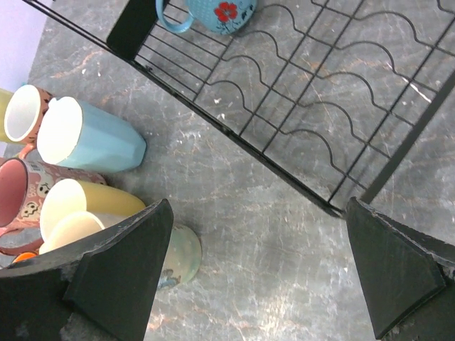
Scanning the photo from top to bottom, which of the light blue cup near column 88, row 141 or the beige cup near column 82, row 224 would you reach first?
The light blue cup.
In standard image coordinates, where y grows downward, which of the beige cup near column 82, row 224 or the light blue cup near column 88, row 141 has the smaller y value?
The light blue cup.
Ignoring the half of the frame that the pink cup near column 25, row 179 is missing from, which half remains to look at, left or right?
Left.
If you kept only the pixel columns with index below width / 2, would the pink cup near column 25, row 179 still be visible?
Yes.
